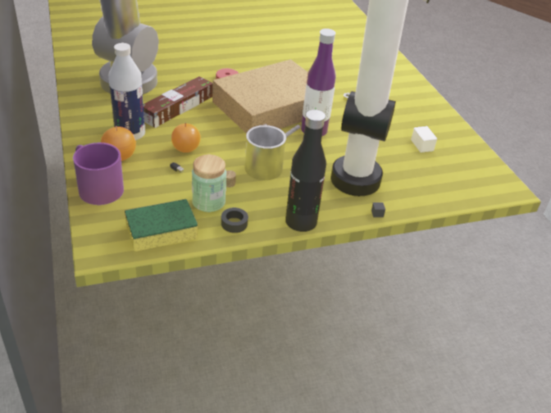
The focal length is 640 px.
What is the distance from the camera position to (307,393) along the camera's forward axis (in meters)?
1.831

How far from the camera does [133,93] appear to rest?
4.175 ft

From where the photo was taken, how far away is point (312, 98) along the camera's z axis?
1.343 m

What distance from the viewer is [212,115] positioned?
1.439m

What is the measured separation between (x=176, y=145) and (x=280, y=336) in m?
0.887

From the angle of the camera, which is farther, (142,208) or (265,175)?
(265,175)

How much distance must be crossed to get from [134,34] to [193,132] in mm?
283

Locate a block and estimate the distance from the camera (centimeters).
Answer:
[378, 210], 120.0 centimeters

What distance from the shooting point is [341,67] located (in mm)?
1651

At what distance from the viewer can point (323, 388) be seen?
6.068ft

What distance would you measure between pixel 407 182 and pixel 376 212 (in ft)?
0.458

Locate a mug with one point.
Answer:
(265, 157)

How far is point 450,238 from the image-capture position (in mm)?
2379

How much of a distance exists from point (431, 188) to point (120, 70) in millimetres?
661

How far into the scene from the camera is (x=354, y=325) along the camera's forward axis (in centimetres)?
203.3

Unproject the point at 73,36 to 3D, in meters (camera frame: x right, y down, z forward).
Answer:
(-0.536, -0.452, 1.679)

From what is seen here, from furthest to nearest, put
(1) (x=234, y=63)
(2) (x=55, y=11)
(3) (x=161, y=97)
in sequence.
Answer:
(2) (x=55, y=11)
(1) (x=234, y=63)
(3) (x=161, y=97)

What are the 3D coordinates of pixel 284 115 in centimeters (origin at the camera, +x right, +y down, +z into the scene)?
(1.9, -19.8, 139.9)

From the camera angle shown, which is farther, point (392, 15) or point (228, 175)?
point (228, 175)
